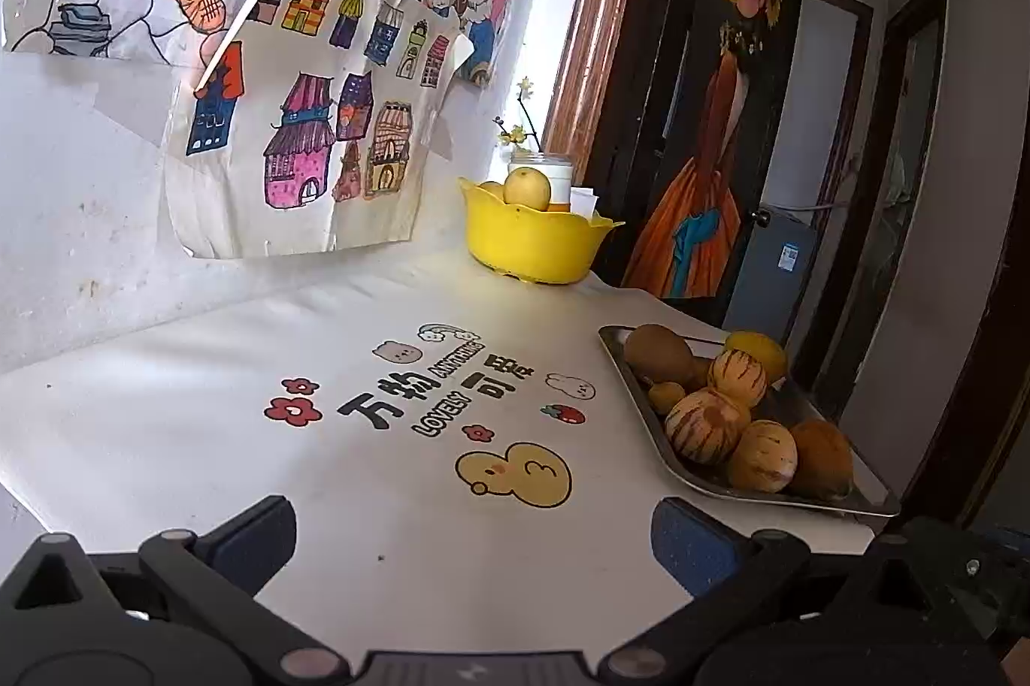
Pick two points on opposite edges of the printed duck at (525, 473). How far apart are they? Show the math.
Physical span ≈ 6.3 cm
Endpoints: (457, 459), (571, 483)
Span in the image = √((571 - 457)² + (483 - 459)²) = 116 px
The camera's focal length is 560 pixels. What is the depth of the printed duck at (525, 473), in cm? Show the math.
Depth = focal length · physical span / span in the image = 560 · 6.3 / 116 = 30.4 cm
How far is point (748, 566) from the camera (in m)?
0.08
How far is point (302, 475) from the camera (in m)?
0.24
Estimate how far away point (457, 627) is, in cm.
18.5
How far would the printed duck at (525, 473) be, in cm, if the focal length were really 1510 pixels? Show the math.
Depth = focal length · physical span / span in the image = 1510 · 6.3 / 116 = 82.0 cm
